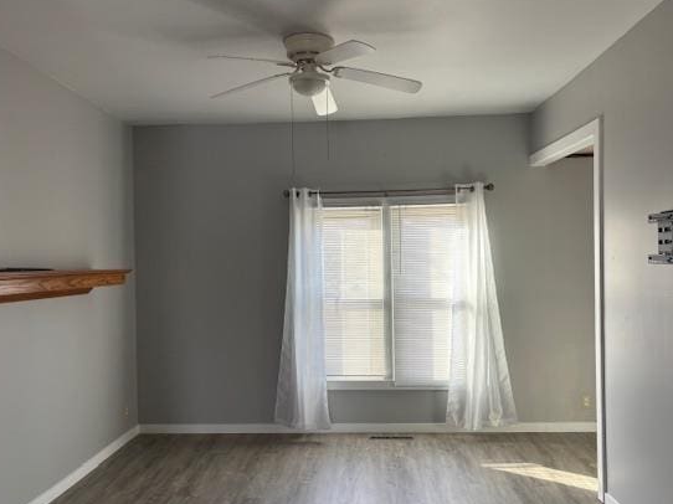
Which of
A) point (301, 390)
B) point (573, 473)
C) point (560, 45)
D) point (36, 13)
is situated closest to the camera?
point (36, 13)

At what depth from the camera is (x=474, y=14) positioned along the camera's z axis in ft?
9.51

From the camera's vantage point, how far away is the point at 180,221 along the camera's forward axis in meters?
5.04

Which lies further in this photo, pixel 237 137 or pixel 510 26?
pixel 237 137

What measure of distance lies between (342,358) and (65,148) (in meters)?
2.67

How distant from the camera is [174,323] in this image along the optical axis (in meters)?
5.02

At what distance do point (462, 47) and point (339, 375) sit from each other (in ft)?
9.21

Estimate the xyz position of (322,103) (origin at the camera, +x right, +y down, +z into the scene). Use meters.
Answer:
(-0.09, -0.89, 3.53)

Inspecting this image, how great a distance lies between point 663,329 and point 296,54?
7.48 feet

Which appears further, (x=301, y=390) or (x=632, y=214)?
(x=301, y=390)

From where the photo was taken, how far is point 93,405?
4.21 m

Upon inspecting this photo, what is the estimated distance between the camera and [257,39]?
3.16 metres

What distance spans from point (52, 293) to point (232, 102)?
6.28ft

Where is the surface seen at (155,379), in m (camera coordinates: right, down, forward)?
(-1.57, 1.11, 5.02)

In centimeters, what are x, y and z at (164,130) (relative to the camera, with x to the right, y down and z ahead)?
(-149, -105, 507)

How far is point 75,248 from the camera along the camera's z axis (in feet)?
13.1

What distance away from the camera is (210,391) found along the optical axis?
5.00 m

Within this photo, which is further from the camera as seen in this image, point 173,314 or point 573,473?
point 173,314

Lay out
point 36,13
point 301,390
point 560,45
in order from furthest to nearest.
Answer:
1. point 301,390
2. point 560,45
3. point 36,13

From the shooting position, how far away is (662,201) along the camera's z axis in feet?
9.10

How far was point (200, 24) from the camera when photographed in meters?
2.94

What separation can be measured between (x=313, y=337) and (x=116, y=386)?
1634mm

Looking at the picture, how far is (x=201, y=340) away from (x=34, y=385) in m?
1.72
